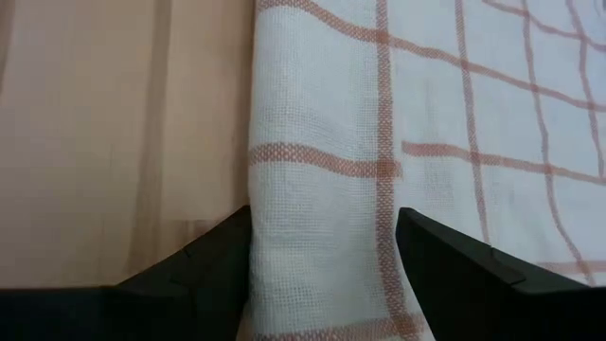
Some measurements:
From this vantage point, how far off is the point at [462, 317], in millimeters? 71 mm
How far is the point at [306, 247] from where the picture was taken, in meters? 0.096 m
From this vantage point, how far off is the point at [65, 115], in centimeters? 8.9 cm
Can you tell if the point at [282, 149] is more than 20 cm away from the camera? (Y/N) N
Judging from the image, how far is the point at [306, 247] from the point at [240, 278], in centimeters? 2.2 cm
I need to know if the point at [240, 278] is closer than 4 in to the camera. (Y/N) Y
